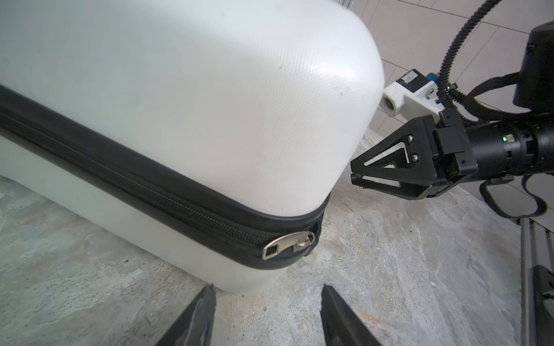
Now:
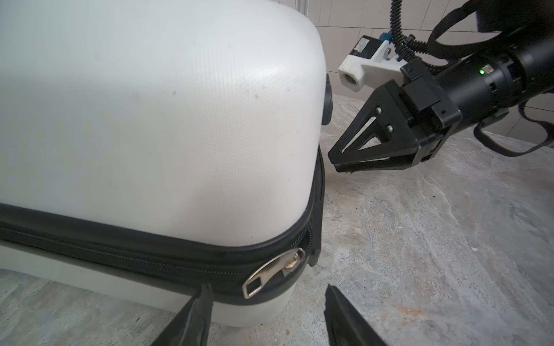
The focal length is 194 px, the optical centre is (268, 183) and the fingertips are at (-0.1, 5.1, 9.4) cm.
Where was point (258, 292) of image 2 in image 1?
[273, 257]
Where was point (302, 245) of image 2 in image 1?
[313, 232]
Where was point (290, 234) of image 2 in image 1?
[308, 218]
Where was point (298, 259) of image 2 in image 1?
[308, 241]
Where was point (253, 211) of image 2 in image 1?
[293, 187]
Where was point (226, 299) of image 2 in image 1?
[238, 256]
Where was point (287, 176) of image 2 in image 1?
[331, 167]
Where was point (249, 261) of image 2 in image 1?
[270, 230]
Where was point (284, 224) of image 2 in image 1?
[307, 208]
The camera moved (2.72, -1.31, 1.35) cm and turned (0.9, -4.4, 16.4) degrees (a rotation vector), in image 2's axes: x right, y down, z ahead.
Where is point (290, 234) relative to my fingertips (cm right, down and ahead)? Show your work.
In image 1: (308, 218)
Lens distortion: small
Corrected for the turn = (308, 218) rotated by (-0.9, 4.4, -16.4) degrees = (333, 207)
Disparity in x = 333 - 290 = 43 px
Pixels from centre = 333 - 268 = 65 px
Depth = (focal length * move right - pixels from centre * move ahead) / disparity = (194 * 2.72 - 65 * 1.35) / 43 = (527.68 - 87.75) / 43 = 439.93 / 43 = 10.2 cm
Right of the camera: about 1.2 cm
Down from the camera: about 2.5 cm
Offset = (right, down, depth) - fingertips = (1.2, 2.5, 10.2) - (-0.1, 5.1, 9.4) = (1.3, -2.6, 0.8) cm
Would closing now pinch that exact spot? no
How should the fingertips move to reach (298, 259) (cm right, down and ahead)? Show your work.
In image 1: (308, 241)
Lens distortion: small
Corrected for the turn = (308, 241) rotated by (-0.9, 4.4, -16.4) degrees = (340, 229)
Disparity in x = 340 - 298 = 42 px
Pixels from centre = 340 - 268 = 72 px
Depth = (focal length * move right - pixels from centre * move ahead) / disparity = (194 * 2.72 - 72 * 1.35) / 42 = (527.68 - 97.2) / 42 = 430.48 / 42 = 10.2 cm
Right of the camera: about 1.6 cm
Down from the camera: about 3.8 cm
Offset = (right, down, depth) - fingertips = (1.6, 3.8, 10.2) - (-0.1, 5.1, 9.4) = (1.7, -1.3, 0.8) cm
Would closing now pinch that exact spot? maybe
